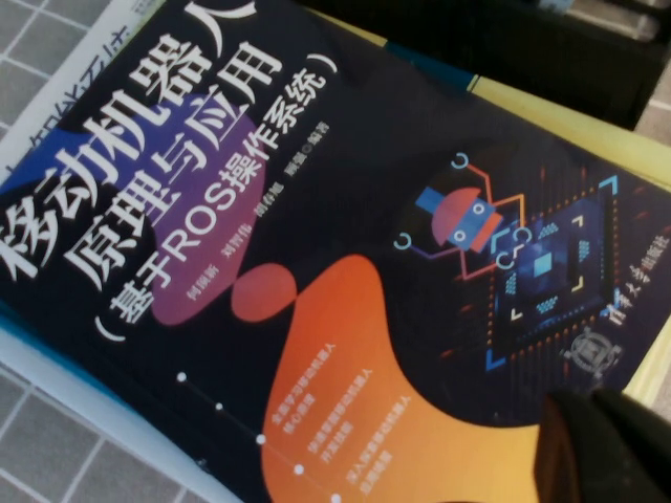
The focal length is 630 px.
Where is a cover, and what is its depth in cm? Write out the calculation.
Pixel: (337, 269)
Edge pixels: (219, 478), (424, 76)
Apparent size = √((424 - 219)² + (478 - 76)²) = 451 px
Real size ≈ 17.3 cm
Depth = focal length · real size / apparent size = 630 · 17.3 / 451 = 24.2 cm
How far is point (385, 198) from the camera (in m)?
0.243
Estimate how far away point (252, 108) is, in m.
0.264
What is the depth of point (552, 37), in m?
0.247
